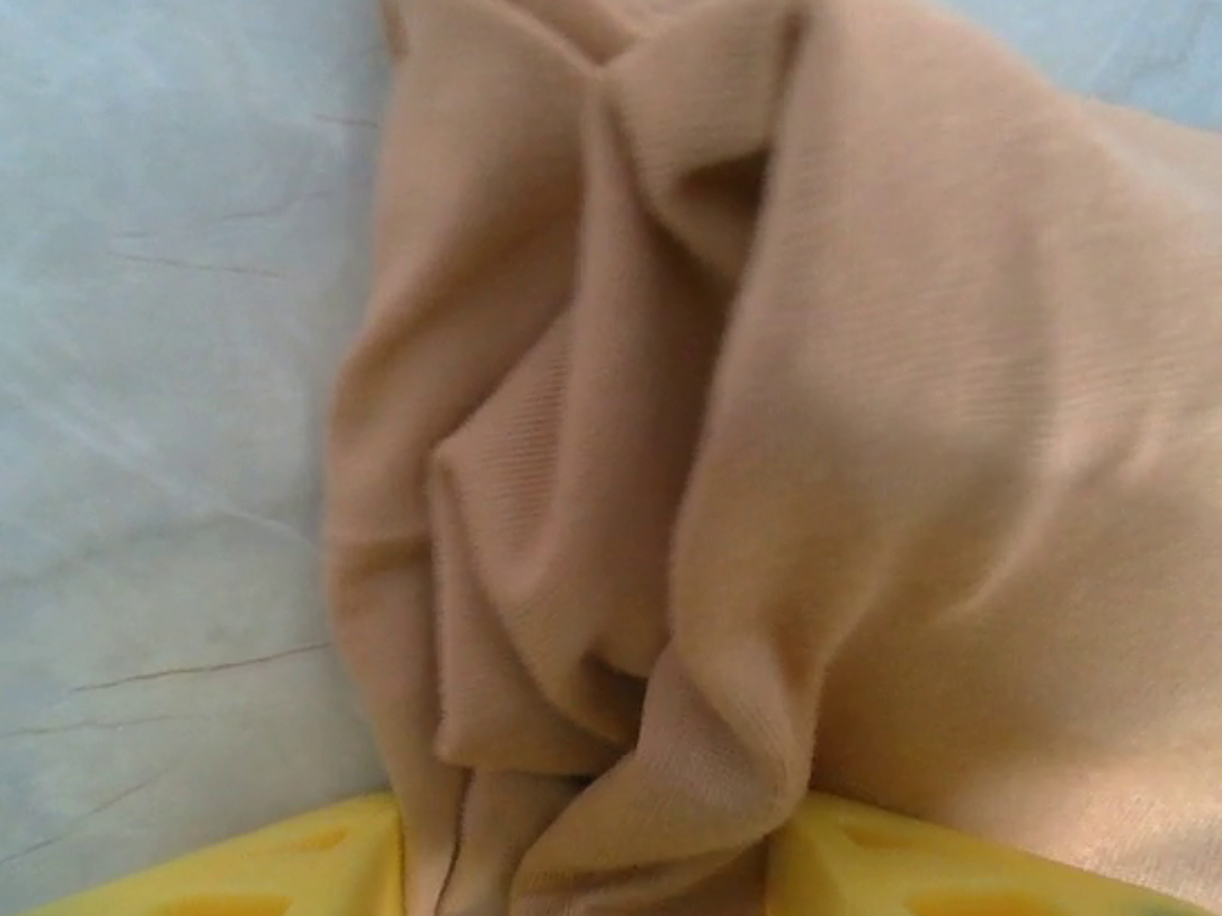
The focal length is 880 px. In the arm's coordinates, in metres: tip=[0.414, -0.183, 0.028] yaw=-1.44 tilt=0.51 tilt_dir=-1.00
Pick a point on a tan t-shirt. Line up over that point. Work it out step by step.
Tan t-shirt: at (780, 414)
Where the gripper would land: (595, 837)
Error right in the image: about 0.004 m
Error up in the image: about 0.048 m
Image right, in the arm's axes = (cos(yaw), sin(yaw)) = (cos(-1.44), sin(-1.44)) = (0.130, -0.991)
Image up, in the arm's axes = (-sin(yaw), cos(yaw)) = (0.991, 0.130)
Move = error right * image right + error up * image up = 0.004 * (0.130, -0.991) + 0.048 * (0.991, 0.130) = (0.048, 0.002) m
Target = tip + move = (0.414, -0.183) + (0.048, 0.002) = (0.462, -0.181) m
Distance to move = sqrt(0.048^2 + 0.002^2) = 0.048 m
Lined up already (within 0.02 m)? 0.048 >= 0.02, so no
